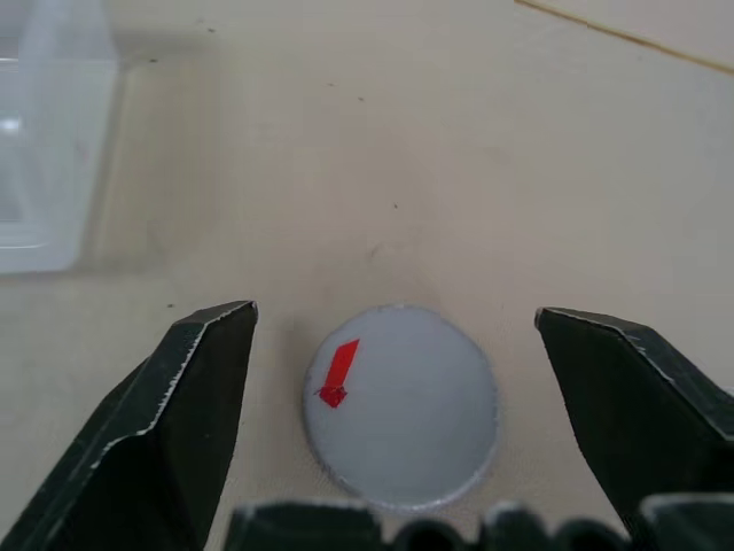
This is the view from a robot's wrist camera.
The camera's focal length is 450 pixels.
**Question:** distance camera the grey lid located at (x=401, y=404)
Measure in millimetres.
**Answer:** Approx. 105 millimetres.

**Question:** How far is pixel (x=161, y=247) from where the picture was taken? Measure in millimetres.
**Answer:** Approx. 128 millimetres.

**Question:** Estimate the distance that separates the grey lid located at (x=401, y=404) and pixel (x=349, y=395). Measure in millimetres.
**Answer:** Approx. 12 millimetres.

